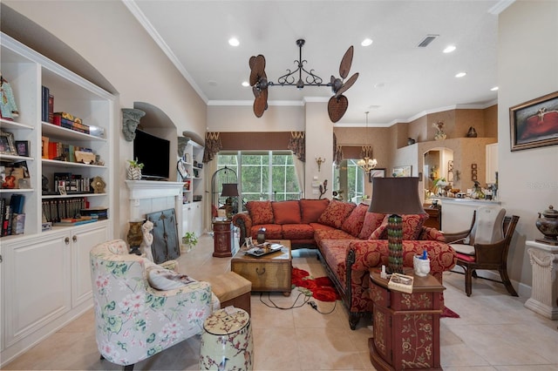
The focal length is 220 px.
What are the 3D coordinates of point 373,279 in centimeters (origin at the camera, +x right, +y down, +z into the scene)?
(68, 67, 157)

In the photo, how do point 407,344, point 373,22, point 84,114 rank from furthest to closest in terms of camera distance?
point 373,22
point 84,114
point 407,344

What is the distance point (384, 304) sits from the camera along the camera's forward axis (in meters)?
1.49

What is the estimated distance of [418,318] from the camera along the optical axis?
142cm

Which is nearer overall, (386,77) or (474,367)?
(474,367)

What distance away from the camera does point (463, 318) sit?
2133mm

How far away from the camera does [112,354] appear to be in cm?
134

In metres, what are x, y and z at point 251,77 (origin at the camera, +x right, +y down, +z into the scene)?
(-0.32, -1.26, 2.54)

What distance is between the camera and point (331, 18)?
9.58 ft

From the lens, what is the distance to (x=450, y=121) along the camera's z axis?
20.0 feet

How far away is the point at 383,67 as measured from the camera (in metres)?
4.13

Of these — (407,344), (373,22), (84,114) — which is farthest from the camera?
(373,22)

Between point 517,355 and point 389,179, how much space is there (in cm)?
165

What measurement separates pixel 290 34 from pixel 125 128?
103 inches

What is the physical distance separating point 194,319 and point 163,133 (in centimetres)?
363

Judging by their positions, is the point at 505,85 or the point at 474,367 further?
the point at 505,85

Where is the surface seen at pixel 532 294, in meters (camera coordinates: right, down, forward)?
(2.68, 1.16, 2.32)

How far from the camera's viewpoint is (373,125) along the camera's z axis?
7699 millimetres

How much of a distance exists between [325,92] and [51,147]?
16.2 feet

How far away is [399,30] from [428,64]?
4.44ft

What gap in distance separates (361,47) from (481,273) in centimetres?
385

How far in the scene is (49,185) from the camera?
2219 millimetres

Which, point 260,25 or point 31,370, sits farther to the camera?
point 260,25
